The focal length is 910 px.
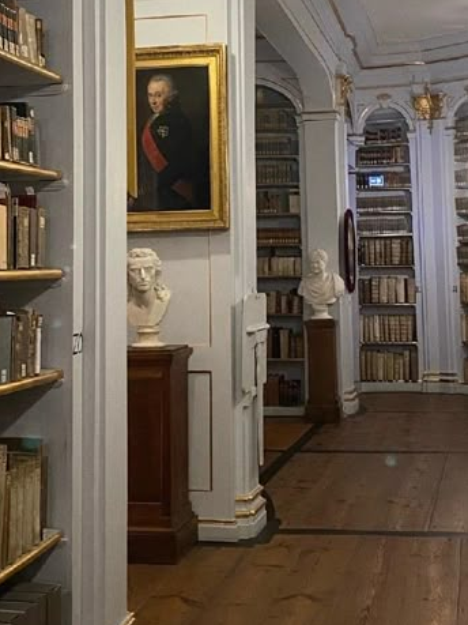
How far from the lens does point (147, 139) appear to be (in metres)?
4.83

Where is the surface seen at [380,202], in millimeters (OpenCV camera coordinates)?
(1663, -1255, 10174)

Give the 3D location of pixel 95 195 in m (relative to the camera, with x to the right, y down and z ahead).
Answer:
(-0.43, -0.37, 2.85)

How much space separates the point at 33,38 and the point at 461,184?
7927mm

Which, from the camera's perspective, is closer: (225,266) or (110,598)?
(110,598)

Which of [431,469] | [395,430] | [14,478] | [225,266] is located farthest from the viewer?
[395,430]

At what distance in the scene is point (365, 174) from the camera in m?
10.2

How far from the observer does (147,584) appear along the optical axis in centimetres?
411

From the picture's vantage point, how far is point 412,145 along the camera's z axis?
9859 mm

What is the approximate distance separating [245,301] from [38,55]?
2.34 metres

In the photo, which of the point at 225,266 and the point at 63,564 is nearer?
the point at 63,564

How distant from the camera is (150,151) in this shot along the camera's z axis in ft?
15.8

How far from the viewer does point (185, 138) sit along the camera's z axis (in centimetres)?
477

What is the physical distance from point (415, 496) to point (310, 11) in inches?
151

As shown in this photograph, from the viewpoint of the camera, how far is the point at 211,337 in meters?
4.72

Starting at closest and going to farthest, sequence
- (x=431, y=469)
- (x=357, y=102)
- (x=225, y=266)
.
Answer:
(x=225, y=266), (x=431, y=469), (x=357, y=102)

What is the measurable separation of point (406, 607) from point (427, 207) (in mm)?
6672

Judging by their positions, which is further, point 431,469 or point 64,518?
point 431,469

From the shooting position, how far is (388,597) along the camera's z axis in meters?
3.79

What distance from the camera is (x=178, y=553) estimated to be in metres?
4.43

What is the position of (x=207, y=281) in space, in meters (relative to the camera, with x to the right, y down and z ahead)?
(-0.13, -0.17, 4.74)

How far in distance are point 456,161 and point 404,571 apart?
6.65 metres

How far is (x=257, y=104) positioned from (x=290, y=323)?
227cm
